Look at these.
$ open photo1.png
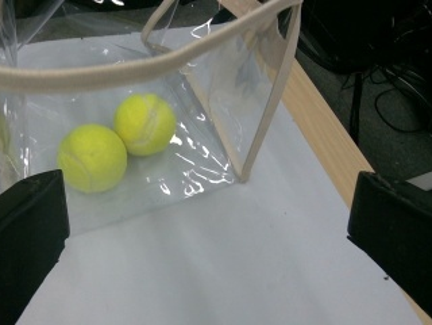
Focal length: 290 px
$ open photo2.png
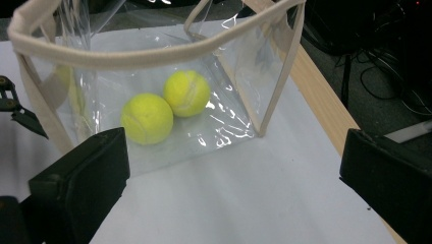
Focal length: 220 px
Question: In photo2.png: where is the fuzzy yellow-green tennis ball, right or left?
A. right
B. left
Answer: B

